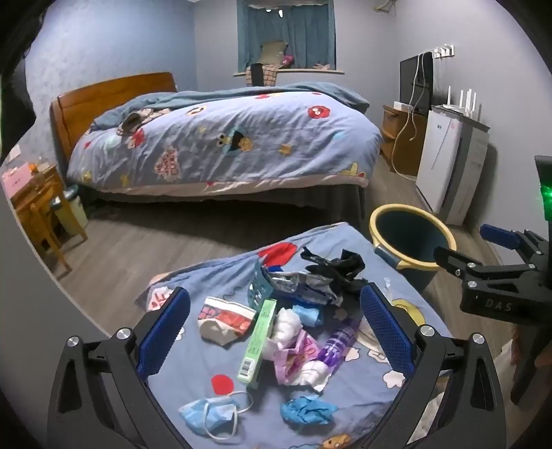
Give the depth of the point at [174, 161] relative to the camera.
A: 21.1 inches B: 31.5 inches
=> B
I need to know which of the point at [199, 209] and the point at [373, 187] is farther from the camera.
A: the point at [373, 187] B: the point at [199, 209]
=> A
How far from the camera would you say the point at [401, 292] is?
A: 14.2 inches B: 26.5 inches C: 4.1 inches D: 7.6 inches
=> A
